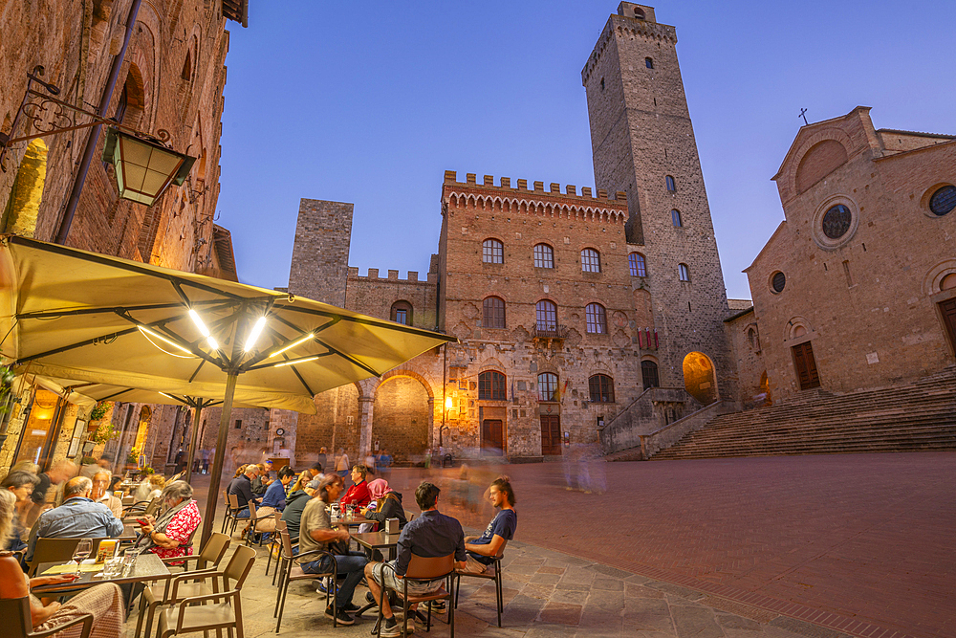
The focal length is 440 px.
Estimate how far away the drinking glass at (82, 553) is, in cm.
296.9
